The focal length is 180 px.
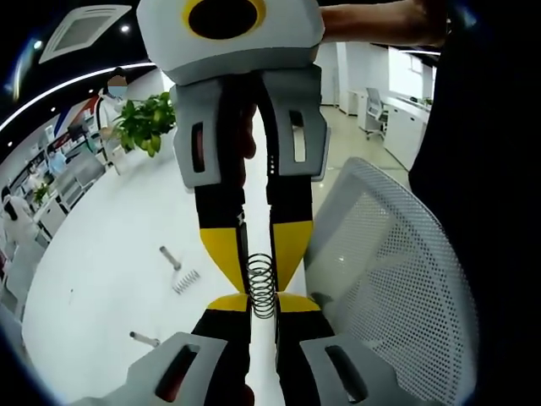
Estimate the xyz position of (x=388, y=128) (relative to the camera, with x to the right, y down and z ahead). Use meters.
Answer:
(1.798, -1.202, 1.982)

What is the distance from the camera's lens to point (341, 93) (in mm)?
3857

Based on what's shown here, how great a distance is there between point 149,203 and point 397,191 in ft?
1.894

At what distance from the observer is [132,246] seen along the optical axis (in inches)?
13.06

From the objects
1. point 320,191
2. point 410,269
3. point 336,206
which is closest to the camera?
point 410,269

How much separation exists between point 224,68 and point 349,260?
27.0 cm

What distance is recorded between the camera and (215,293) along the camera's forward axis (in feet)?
0.809

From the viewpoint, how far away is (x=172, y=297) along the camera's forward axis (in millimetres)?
243

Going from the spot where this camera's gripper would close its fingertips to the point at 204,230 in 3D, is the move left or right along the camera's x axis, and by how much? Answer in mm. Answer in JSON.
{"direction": "left", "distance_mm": 36}

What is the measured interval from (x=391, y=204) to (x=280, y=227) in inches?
5.92

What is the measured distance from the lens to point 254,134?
75.0 cm

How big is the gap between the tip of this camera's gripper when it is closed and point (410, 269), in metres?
0.159

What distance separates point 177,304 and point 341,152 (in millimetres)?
2602

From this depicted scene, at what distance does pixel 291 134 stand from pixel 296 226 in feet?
0.148

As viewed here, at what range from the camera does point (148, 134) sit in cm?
54.7

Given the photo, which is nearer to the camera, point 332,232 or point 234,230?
point 234,230

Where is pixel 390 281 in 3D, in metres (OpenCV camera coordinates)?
(0.161, 0.091, 0.176)

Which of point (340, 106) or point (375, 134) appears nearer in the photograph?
point (375, 134)

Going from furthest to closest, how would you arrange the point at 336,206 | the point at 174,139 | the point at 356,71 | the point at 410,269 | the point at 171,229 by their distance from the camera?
the point at 356,71 > the point at 171,229 > the point at 336,206 > the point at 410,269 > the point at 174,139

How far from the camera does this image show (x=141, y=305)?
0.226 metres

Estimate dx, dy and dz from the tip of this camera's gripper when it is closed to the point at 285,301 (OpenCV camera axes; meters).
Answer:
(0.007, -0.007, -0.024)

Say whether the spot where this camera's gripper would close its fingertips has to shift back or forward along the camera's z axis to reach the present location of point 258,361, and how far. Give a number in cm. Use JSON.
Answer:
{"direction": "forward", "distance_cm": 5.1}

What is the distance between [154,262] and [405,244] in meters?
0.409

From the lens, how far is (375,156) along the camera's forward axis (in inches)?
84.84

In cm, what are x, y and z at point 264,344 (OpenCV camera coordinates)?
(-0.3, 17.3, 18.5)

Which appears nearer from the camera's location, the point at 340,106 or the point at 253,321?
the point at 253,321

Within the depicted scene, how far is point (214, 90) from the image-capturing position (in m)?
0.076
